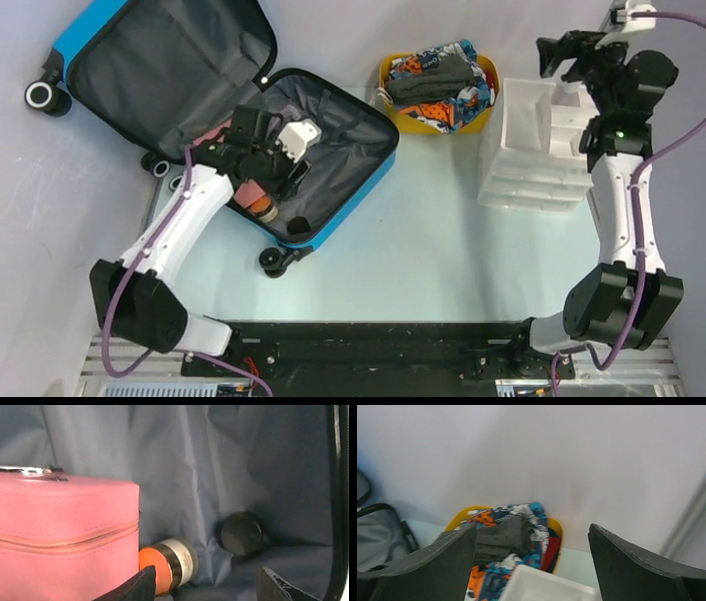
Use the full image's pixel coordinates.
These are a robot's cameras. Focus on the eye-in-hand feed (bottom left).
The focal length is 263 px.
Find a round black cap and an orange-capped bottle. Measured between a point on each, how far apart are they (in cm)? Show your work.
Round black cap: at (240, 533), depth ≈ 28.6 cm
Orange-capped bottle: at (168, 565), depth ≈ 26.8 cm
Gap across the image ≈ 8.2 cm
Depth gap = 28.6 - 26.8 = 1.8 cm
Total distance = √(gap across the image² + depth gap²) = √(8.2² + 1.8²) = 8.4 cm
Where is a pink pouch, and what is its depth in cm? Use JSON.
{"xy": [60, 544], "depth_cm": 18.1}
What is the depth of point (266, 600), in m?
0.107
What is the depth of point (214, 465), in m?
0.293
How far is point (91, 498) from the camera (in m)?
0.194
